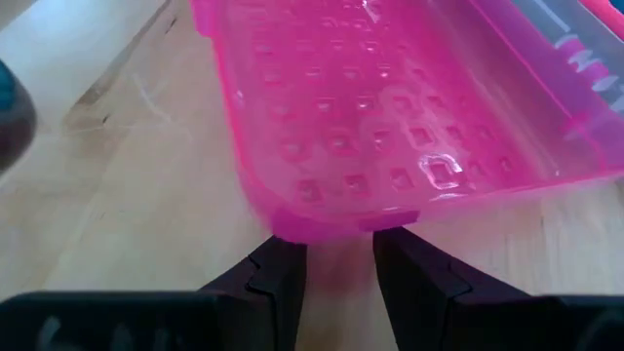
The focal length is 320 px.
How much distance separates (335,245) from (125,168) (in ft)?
0.302

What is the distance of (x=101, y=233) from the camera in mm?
116

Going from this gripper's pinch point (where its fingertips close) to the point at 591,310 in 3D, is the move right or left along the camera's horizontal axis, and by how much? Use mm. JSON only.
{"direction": "right", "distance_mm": 21}

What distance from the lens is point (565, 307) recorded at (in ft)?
0.114

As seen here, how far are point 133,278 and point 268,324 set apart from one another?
0.077 meters

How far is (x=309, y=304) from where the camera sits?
0.107m

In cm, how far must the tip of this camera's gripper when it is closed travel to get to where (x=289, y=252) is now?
3.5

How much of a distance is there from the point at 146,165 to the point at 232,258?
5.7 centimetres

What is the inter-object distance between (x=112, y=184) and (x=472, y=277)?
0.130m

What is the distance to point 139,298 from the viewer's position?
0.036m

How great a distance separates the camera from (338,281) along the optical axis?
0.112 meters

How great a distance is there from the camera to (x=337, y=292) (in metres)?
0.110

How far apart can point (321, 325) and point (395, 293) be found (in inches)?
1.26

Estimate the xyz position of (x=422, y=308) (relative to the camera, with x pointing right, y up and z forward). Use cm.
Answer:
(2.4, -2.9, 7.0)

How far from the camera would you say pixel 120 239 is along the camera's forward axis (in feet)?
0.378

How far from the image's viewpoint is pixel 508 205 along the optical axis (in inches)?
5.25

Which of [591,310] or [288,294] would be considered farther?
[288,294]

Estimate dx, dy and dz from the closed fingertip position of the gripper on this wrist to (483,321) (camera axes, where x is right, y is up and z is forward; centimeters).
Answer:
(1.6, -0.3, -6.0)

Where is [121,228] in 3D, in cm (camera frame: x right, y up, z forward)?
(-7.2, -1.9, 11.7)

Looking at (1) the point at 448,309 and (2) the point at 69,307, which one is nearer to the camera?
(2) the point at 69,307

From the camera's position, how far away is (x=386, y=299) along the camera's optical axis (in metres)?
0.094

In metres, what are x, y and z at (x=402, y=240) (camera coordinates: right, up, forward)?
(0.024, -0.017, 0.085)

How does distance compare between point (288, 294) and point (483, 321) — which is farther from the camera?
point (288, 294)
